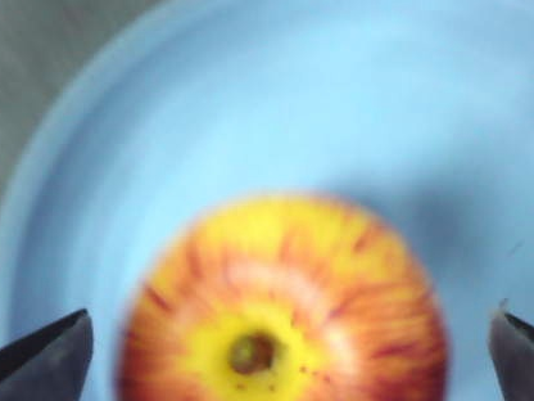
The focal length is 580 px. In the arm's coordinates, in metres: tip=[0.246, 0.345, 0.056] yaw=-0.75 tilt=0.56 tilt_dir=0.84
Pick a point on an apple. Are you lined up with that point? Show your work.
Apple: pixel (280, 369)
Spot straight below the gripper: (298, 326)
Offset right in the image ~ -0.003 m
Offset up in the image ~ -0.008 m
Image right, in the arm's axes = (cos(yaw), sin(yaw)) = (cos(-0.75), sin(-0.75)) = (0.732, -0.682)
Image up, in the arm's axes = (-sin(yaw), cos(yaw)) = (0.682, 0.732)
Move = offset right * image right + offset up * image up = -0.003 * (0.732, -0.682) + (-0.008) * (0.682, 0.732) = (-0.008, -0.004) m
Target = tip + move = (0.246, 0.345) + (-0.008, -0.004) = (0.238, 0.341) m
Distance to move = sqrt((-0.008)**2 + (-0.004)**2) = 0.009 m
Lined up (within 0.02 m)? 0.009 < 0.02, so yes
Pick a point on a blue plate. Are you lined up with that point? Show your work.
Blue plate: pixel (442, 89)
Spot straight below the gripper: (298, 326)
Offset right in the image ~ 0.044 m
Offset up in the image ~ 0.072 m
Image right, in the arm's axes = (cos(yaw), sin(yaw)) = (cos(-0.75), sin(-0.75)) = (0.732, -0.682)
Image up, in the arm's axes = (-sin(yaw), cos(yaw)) = (0.682, 0.732)
Move = offset right * image right + offset up * image up = 0.044 * (0.732, -0.682) + 0.072 * (0.682, 0.732) = (0.081, 0.023) m
Target = tip + move = (0.246, 0.345) + (0.081, 0.023) = (0.327, 0.368) m
Distance to move = sqrt(0.081**2 + 0.023**2) = 0.084 m
Lined up (within 0.02 m)? 0.084 >= 0.02, so no
